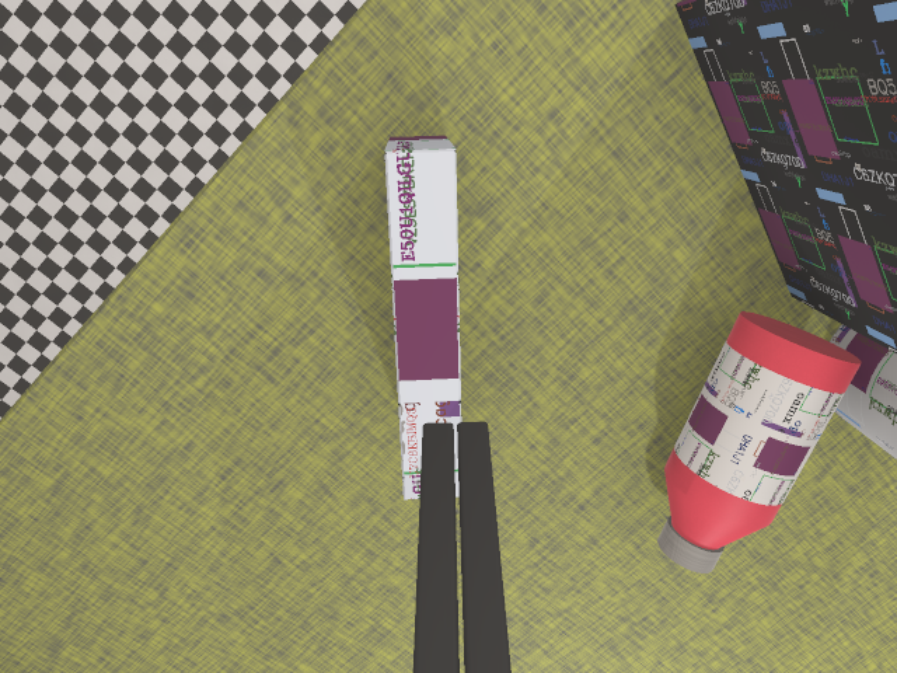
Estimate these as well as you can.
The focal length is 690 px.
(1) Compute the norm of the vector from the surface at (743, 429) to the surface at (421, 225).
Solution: About 177 millimetres
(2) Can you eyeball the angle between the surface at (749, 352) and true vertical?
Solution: About 21°
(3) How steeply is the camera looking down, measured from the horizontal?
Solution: About 70°
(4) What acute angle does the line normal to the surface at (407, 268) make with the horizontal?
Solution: About 90°
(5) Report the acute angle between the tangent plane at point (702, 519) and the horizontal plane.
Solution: About 45°
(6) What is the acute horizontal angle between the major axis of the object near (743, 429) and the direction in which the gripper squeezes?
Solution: About 70°
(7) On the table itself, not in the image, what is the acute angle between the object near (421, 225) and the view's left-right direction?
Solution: About 89°
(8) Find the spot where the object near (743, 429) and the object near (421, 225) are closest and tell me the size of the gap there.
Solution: About 108 millimetres
